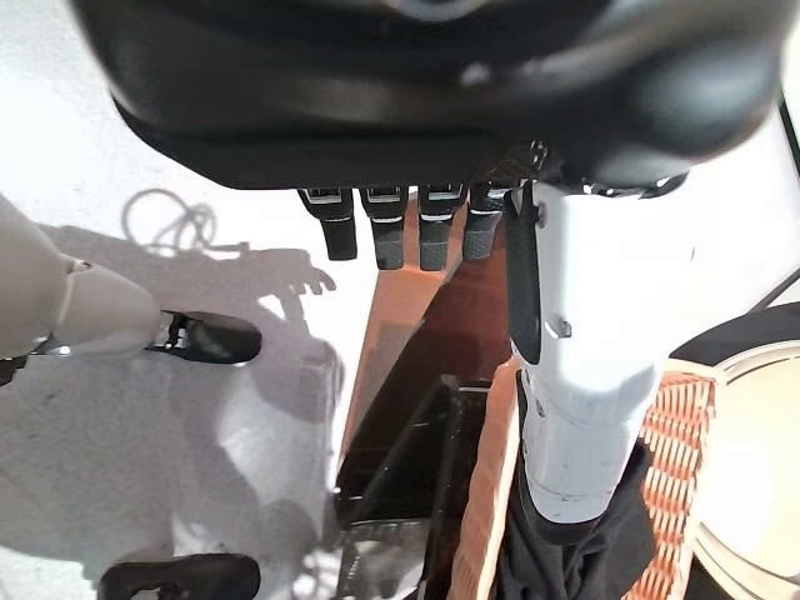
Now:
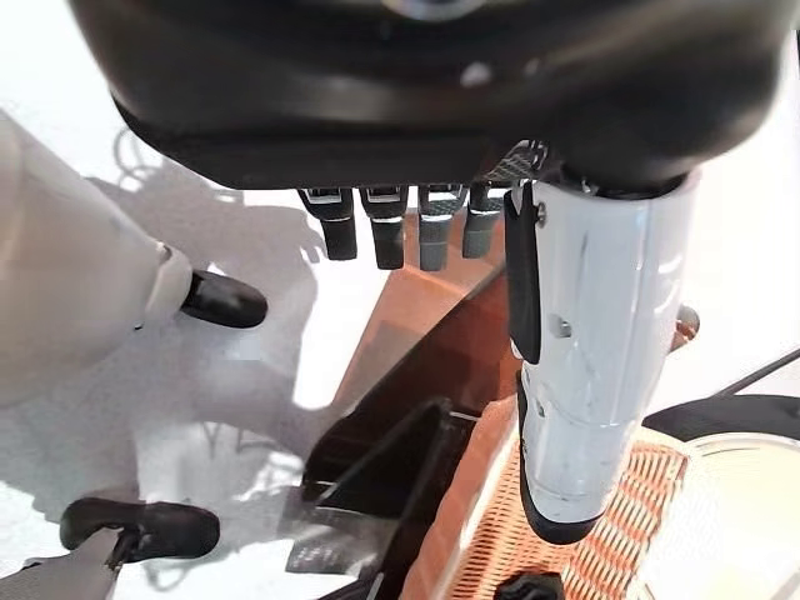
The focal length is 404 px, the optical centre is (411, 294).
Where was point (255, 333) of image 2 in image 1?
[256, 363]
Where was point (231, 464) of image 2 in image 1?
[258, 499]
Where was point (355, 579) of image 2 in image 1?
[411, 591]
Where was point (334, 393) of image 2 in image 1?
[348, 404]
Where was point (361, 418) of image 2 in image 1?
[376, 423]
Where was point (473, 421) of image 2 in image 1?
[484, 393]
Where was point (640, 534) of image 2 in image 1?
[684, 472]
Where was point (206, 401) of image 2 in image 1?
[220, 441]
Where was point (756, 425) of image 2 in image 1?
[776, 338]
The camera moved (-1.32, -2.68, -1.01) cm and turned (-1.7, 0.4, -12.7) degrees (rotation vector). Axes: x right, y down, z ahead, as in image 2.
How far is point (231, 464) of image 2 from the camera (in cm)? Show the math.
In image 1: (258, 499)
Lens distortion: small
Corrected for the turn = (258, 499) rotated by (1.7, -0.4, 12.7) degrees = (217, 447)
Disparity in y = 447 - 464 = -17 px
Pixels from centre = 447 - 294 = 153 px
Depth = (focal length * move down - pixels from centre * move ahead) / disparity = (404 * (-2.68) - 153 * (-1.01)) / (-17) = (-1082.72 - (-154.53)) / (-17) = -928.19 / (-17) = 54.6 cm
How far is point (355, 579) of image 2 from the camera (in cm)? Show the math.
In image 1: (411, 591)
Lens distortion: small
Corrected for the turn = (411, 591) rotated by (1.7, -0.4, 12.7) degrees = (346, 566)
Disparity in y = 566 - 579 = -13 px
Pixels from centre = 566 - 294 = 272 px
Depth = (focal length * move down - pixels from centre * move ahead) / disparity = (404 * (-2.68) - 272 * (-1.01)) / (-13) = (-1082.72 - (-274.72)) / (-13) = -808 / (-13) = 62.2 cm
